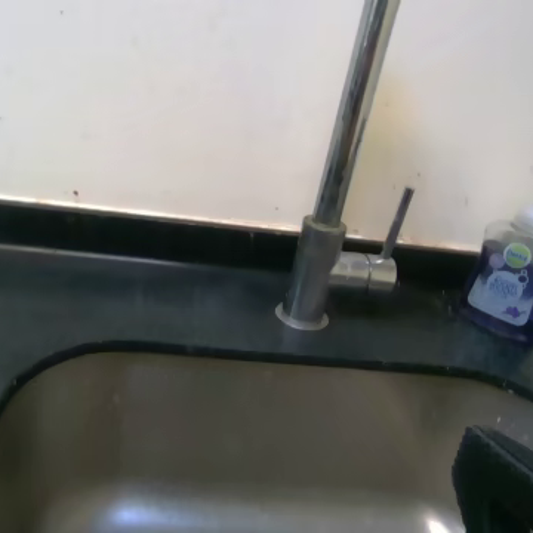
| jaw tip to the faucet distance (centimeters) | 34.1 |
